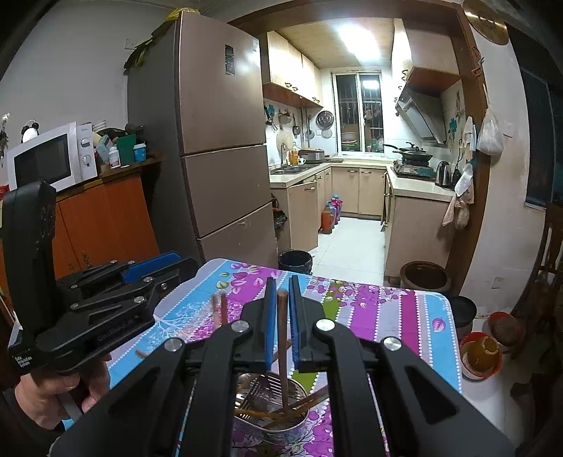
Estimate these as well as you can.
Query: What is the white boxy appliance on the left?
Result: A microwave oven
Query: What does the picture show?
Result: A hand holds a black gripper over a table with a colorful cloth and a container of wooden utensils, with a tall fridge and a kitchen behind.
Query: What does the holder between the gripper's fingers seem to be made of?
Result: Metal
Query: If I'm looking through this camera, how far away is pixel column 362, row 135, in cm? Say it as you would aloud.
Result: two hundred ninety-six centimetres
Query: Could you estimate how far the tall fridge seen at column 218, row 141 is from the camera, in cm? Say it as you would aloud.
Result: eighty-four centimetres
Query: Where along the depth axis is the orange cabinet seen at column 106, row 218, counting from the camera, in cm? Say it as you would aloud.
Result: sixty-six centimetres
